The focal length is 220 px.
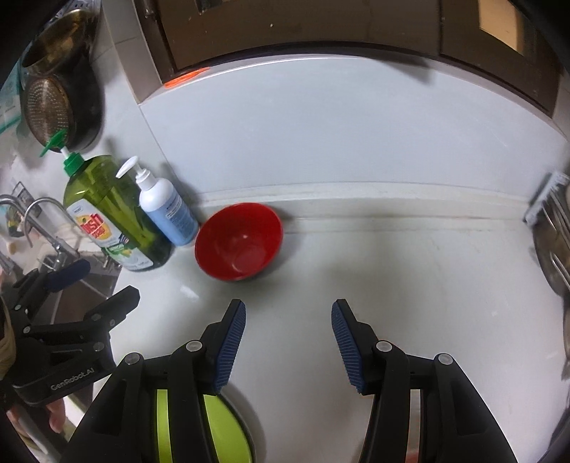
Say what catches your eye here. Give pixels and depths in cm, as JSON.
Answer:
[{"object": "red bowl", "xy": [239, 242], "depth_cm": 32.0}, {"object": "green plate", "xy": [221, 427], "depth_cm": 17.4}]

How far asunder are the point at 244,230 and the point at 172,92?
222 millimetres

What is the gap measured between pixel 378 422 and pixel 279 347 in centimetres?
22.5

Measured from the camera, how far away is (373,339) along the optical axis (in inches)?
3.07

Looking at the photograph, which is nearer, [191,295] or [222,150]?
[222,150]

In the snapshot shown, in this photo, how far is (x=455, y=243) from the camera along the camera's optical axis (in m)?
0.29

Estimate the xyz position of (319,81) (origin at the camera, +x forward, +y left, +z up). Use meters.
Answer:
(0.189, -0.034, 0.178)

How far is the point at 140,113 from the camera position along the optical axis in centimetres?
20.8

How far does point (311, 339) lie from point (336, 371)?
0.05 metres

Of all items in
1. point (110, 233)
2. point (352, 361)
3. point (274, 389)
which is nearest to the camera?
point (352, 361)

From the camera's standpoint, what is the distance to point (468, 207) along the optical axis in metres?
0.29

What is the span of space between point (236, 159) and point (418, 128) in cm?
25.2

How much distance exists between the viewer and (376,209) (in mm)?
327

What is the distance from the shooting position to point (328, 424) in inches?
7.20

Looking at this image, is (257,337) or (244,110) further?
(257,337)

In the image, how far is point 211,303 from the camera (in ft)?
0.96

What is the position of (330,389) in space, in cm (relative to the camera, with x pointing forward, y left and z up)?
(20.9, -4.8, -16.6)

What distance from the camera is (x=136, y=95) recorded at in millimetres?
186
